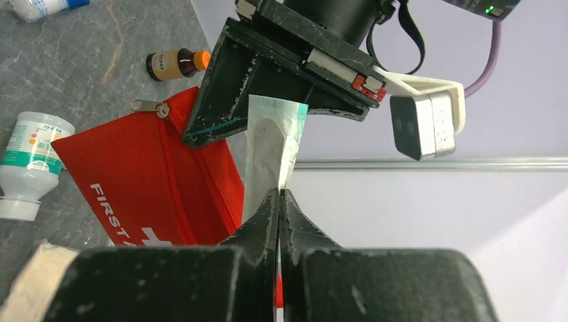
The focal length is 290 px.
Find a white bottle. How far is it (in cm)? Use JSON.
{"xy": [30, 166], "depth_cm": 26.1}
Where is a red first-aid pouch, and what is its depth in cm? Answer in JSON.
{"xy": [160, 187], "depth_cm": 20.0}
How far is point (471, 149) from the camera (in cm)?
80.2
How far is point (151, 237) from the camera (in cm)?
21.9
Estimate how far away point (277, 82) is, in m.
0.181
